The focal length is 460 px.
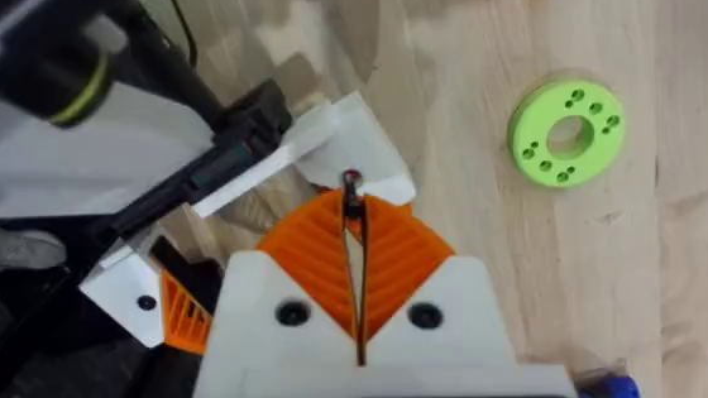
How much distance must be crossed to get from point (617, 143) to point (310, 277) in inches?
13.40

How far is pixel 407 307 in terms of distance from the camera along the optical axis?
118 millimetres

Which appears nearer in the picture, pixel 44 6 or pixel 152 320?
pixel 44 6

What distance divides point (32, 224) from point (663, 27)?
5.267ft

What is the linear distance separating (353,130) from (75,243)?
1.489m

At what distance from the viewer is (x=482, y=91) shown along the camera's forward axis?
14.93 inches

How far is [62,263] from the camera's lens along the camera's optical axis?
1.409 meters

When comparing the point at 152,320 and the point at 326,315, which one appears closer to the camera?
the point at 326,315

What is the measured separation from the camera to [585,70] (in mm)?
373

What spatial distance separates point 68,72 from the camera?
8.6 centimetres

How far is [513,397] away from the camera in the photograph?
0.312 feet

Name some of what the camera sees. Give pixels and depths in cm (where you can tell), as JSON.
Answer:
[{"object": "thin dark screw", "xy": [350, 187]}, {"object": "wedge", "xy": [366, 135], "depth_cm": 20.9}]

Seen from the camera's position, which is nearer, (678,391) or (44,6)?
(44,6)

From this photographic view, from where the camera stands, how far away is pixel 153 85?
0.193 m

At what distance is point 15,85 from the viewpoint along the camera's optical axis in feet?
0.265

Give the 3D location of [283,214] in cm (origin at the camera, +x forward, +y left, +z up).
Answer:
(42.6, 6.5, -1.4)

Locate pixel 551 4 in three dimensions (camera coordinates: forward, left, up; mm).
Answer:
(351, -150, 148)

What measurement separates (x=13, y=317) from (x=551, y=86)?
1.788 meters
